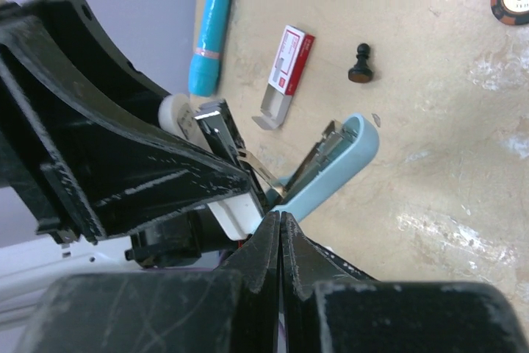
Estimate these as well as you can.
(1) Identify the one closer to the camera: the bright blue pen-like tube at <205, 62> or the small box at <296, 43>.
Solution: The small box, by the look of it.
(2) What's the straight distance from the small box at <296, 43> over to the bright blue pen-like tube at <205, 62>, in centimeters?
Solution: About 19.6 cm apart.
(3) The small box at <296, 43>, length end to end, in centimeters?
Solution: 11.7 cm or so.
